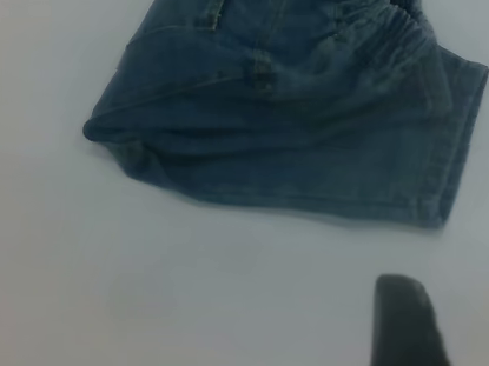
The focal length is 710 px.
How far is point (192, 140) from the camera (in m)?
0.535
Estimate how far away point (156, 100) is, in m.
0.530
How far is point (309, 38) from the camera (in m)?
0.560
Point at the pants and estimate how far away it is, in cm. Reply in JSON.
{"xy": [290, 101], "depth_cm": 51.6}
